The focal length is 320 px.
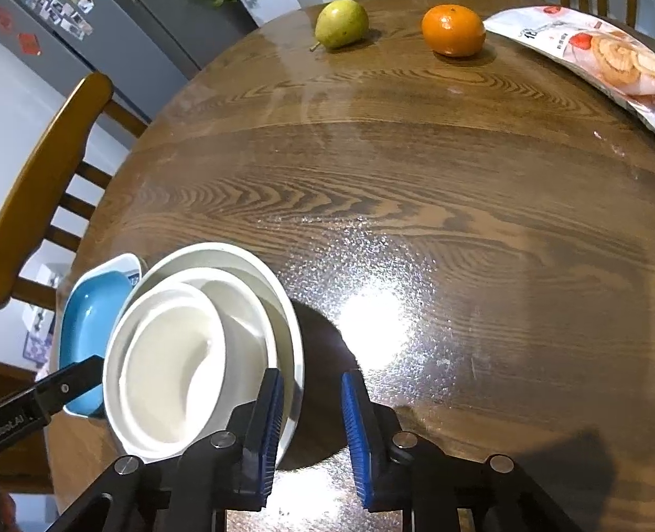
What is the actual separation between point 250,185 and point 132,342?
163mm

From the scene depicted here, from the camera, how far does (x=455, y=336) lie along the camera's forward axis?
15.9cm

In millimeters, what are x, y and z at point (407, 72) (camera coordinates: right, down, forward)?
(76, -185, 260)

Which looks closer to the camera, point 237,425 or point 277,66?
point 237,425

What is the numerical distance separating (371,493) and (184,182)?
1.059 feet

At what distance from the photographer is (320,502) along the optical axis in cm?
14.3

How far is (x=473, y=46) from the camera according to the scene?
0.222 meters

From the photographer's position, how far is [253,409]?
0.298 ft

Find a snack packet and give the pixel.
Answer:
(602, 62)

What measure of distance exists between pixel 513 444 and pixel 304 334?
13.5 centimetres

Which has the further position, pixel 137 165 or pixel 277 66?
pixel 137 165

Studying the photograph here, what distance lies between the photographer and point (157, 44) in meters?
0.782

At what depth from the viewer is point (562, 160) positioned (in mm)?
174

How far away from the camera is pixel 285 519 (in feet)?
0.472

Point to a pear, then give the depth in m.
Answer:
(341, 24), 0.277 m

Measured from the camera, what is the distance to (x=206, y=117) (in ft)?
1.148

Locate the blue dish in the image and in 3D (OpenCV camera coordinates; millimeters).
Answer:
(88, 319), at (-239, 48, 257)

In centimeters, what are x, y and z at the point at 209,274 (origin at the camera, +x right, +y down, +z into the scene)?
(-5.8, 0.4, 15.2)

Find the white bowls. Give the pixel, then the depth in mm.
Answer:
(189, 350), 172 mm

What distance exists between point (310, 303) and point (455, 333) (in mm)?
88

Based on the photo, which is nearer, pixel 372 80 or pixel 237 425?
pixel 237 425
